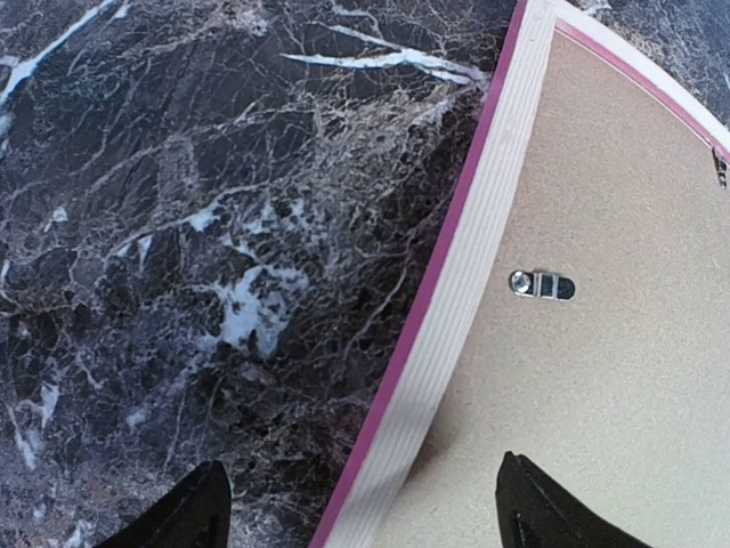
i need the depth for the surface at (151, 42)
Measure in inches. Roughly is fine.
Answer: 5
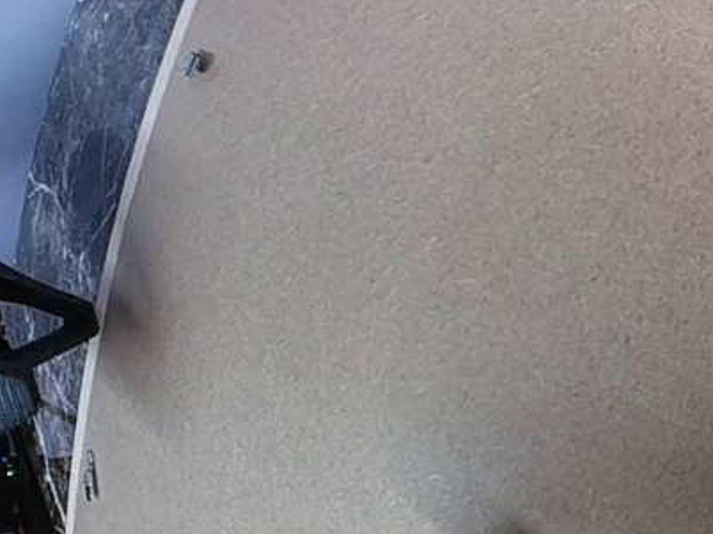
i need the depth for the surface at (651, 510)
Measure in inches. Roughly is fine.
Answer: 3
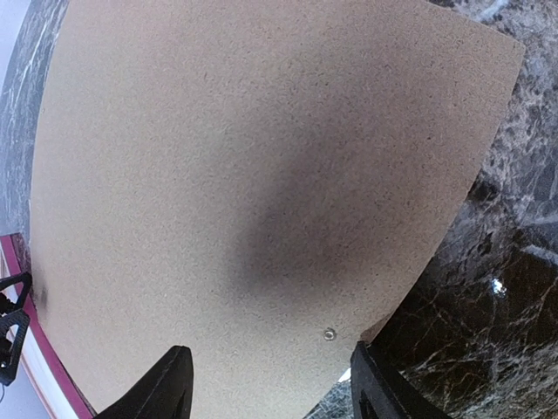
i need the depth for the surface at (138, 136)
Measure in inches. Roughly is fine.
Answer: 6
